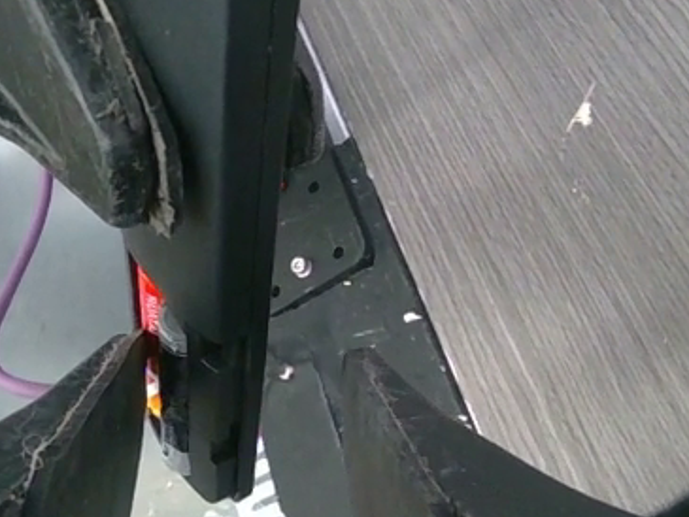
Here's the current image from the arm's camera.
(1) What's the as-the-crow-flies distance from the surface at <491, 319> to the surface at <514, 151>? Tell me briefly.
Solution: ~77 mm
(2) What's the spatial distance between the surface at <427, 431> and the surface at <167, 55>? Answer in a sentence.
Solution: They're about 54 mm apart.
(3) Is the surface at <280, 434> further back in the scene than the surface at <167, 55>?
Solution: Yes
(4) Are the camera and the surface at <491, 319> less than 150 mm apart?
Solution: No
(5) distance from camera to the surface at <514, 151>? Answer in a sentence.
Solution: Its depth is about 377 mm.
(6) How far away does the surface at <427, 431> sit from the point where this was shot? Answer in a sentence.
Solution: I'd say 100 mm.
(7) If I'm looking through this camera, how far away is the surface at <504, 429>? Tell me briefly.
Solution: About 347 mm.
